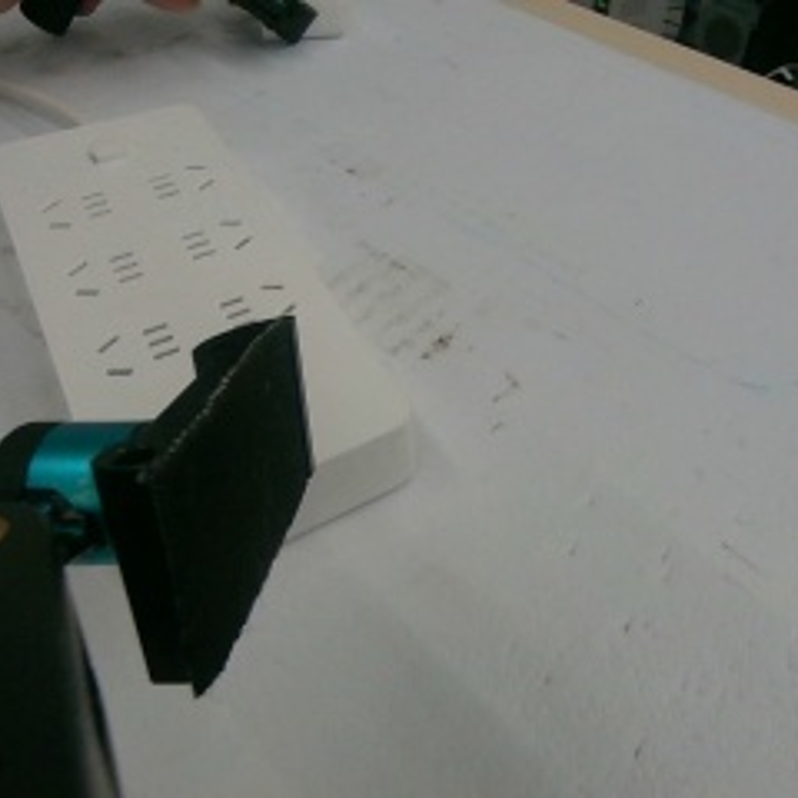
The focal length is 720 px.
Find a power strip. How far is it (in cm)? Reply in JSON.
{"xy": [167, 257], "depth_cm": 25.2}
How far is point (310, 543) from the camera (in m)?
0.214
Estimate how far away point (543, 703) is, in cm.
18.7
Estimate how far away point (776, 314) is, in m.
0.292
